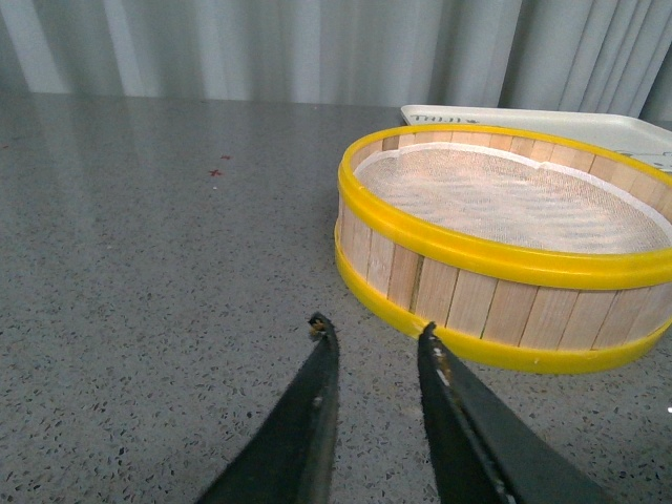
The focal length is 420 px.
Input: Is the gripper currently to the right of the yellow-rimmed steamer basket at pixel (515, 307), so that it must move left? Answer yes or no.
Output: no
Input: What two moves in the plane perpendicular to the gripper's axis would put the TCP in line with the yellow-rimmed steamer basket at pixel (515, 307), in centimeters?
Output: right: 7.4 cm and down: 4.6 cm
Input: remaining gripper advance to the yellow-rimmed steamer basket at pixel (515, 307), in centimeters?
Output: 7.7 cm
